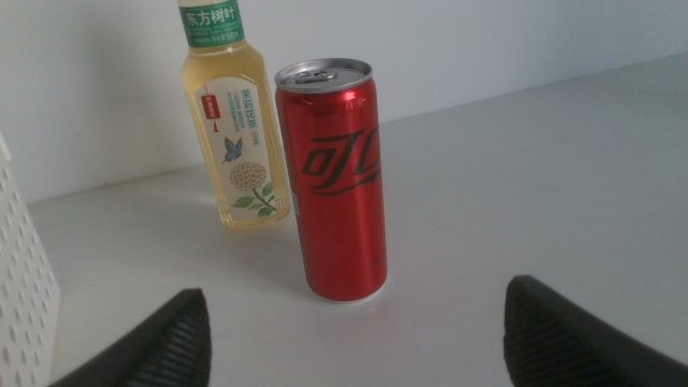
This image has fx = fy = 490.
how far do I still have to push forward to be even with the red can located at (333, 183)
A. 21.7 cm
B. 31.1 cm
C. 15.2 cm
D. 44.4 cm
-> C.
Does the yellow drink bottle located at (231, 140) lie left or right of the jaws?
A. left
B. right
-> A.
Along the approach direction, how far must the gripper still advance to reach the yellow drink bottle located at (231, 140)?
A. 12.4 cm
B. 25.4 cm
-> B.
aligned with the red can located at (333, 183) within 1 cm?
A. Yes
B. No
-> B.
